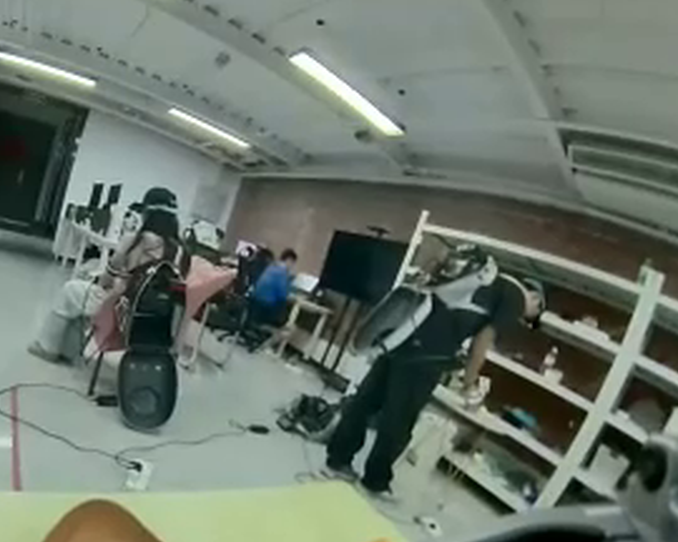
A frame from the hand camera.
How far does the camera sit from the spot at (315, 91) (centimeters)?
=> ~377.1 centimeters
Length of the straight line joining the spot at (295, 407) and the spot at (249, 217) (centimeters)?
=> ~457.6 centimeters
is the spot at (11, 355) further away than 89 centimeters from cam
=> Yep
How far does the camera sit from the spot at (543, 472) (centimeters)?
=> ~292.1 centimeters
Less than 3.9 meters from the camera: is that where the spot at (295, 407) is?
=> Yep
